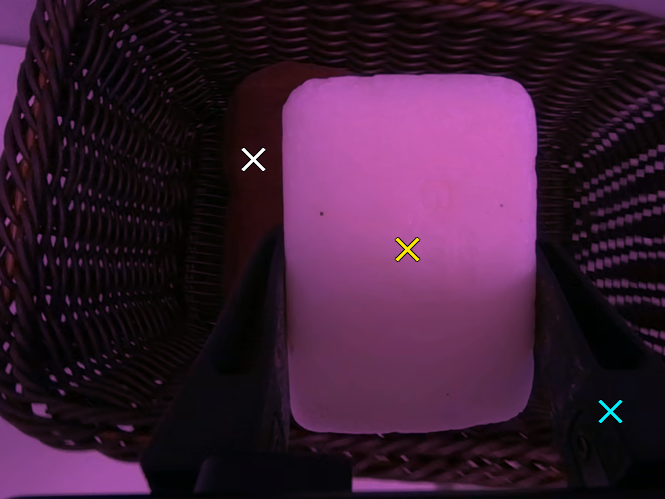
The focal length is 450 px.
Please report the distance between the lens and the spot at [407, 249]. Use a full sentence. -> Along the camera's viewing axis, the spot at [407, 249] is 10.7 cm out.
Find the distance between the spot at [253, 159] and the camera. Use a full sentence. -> Measured from the camera, the spot at [253, 159] is 25.8 cm away.
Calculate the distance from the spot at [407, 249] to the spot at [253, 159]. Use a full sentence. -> The distance from the spot at [407, 249] to the spot at [253, 159] is 17.1 cm.
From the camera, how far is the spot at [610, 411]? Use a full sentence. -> As far as I can tell, the spot at [610, 411] is 7.1 cm from the camera.
